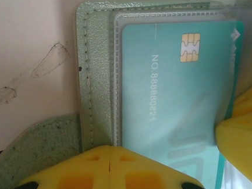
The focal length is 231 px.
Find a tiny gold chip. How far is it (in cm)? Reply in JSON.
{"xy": [189, 47], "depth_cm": 8.9}
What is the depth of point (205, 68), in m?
0.094
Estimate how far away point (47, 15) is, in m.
0.078
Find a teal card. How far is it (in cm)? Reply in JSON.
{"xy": [171, 107], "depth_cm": 9.3}
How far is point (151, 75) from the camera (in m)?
0.087
